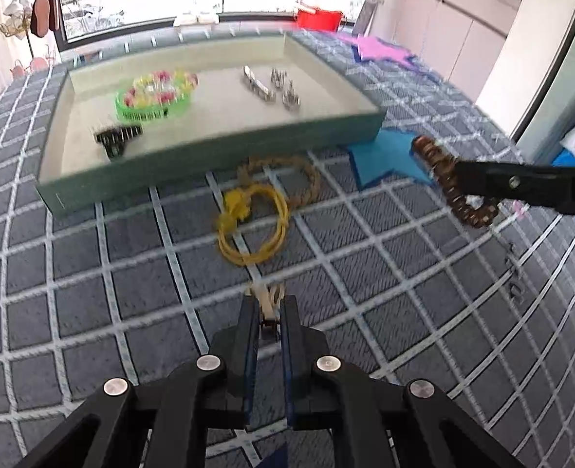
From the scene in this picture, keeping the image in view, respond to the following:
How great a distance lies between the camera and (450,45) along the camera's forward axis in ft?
4.288

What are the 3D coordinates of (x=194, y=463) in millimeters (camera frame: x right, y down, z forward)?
(-18, 47, 45)

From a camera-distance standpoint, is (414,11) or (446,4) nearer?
(446,4)

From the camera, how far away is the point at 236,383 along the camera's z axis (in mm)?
73

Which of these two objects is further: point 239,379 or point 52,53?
point 52,53

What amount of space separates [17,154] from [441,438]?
1.345 ft

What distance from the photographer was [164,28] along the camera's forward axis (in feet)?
4.870

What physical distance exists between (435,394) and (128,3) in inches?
86.70

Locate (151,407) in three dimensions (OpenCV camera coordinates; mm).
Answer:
(-34, 44, 61)

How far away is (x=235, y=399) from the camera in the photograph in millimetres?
68

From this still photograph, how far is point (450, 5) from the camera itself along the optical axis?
1.170 m

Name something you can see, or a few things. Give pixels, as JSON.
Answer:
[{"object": "black clip", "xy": [119, 137]}, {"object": "yellow cord bracelet", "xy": [255, 221]}, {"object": "green tray", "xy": [219, 167]}, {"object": "green beaded bracelet", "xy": [156, 97]}]

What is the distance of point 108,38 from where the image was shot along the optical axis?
53.85 inches

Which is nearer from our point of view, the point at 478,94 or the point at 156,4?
the point at 478,94

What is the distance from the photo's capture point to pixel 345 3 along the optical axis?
148.6 centimetres

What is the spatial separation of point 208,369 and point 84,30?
2.226m

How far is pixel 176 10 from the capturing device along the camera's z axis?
146.8cm

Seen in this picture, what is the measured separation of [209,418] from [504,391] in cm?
23.8
